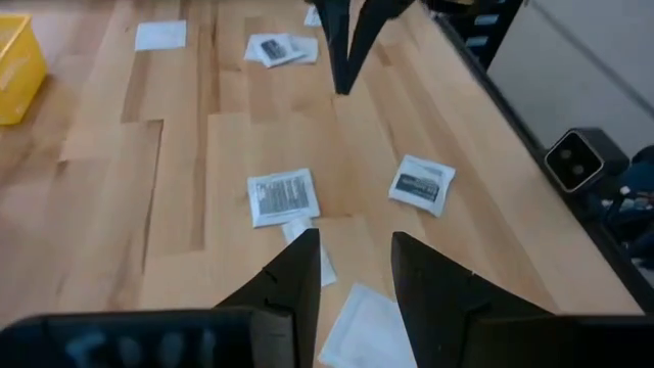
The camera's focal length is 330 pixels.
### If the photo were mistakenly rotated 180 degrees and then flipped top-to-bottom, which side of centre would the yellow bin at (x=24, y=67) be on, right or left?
Right

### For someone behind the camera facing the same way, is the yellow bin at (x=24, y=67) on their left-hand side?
Yes

